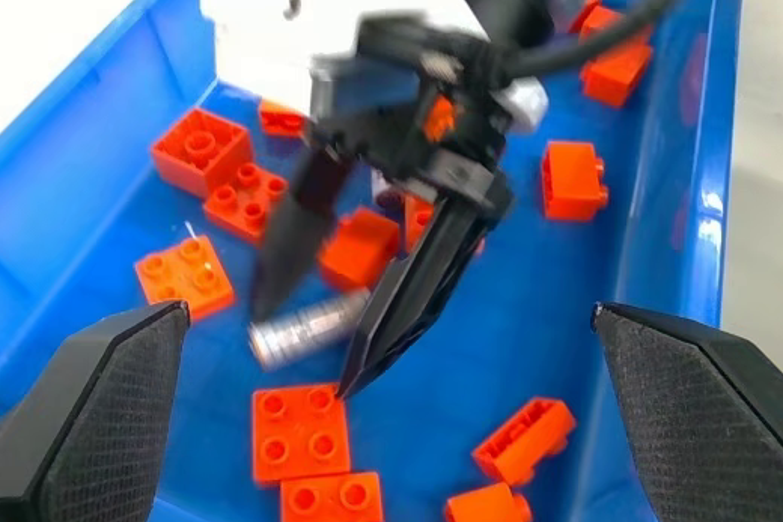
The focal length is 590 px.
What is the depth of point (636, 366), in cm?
9.0
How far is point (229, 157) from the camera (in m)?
0.25
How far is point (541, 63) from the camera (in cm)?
14.1
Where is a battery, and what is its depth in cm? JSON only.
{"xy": [306, 327], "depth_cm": 21.9}
